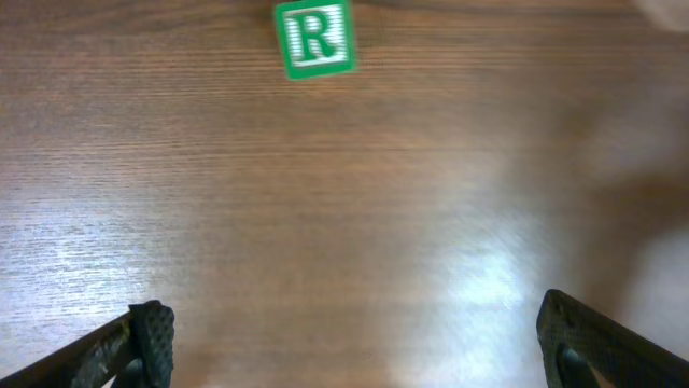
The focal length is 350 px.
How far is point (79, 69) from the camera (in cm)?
17.9
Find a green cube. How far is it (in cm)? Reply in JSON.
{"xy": [314, 23], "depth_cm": 16.5}
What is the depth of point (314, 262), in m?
0.228
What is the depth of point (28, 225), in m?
0.208
